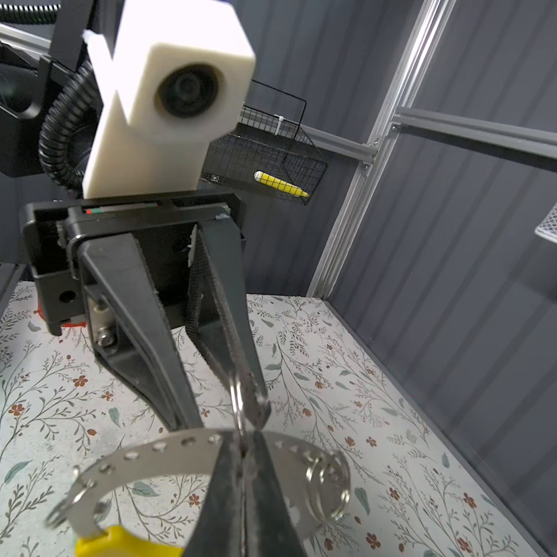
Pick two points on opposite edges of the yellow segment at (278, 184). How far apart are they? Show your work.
Real size ≈ 11.1 cm
Opposite edges: (253, 174), (308, 196)
Size in the image = √((308 - 253)² + (196 - 174)²) = 59 px
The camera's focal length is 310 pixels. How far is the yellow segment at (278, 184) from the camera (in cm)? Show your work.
Depth = focal length · real size / size in the image = 310 · 11.1 / 59 = 58.3 cm
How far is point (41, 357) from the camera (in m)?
0.467
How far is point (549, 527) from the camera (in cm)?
44.4
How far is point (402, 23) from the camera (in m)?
0.657
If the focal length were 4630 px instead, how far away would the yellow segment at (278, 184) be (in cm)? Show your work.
Depth = focal length · real size / size in the image = 4630 · 11.1 / 59 = 871.1 cm
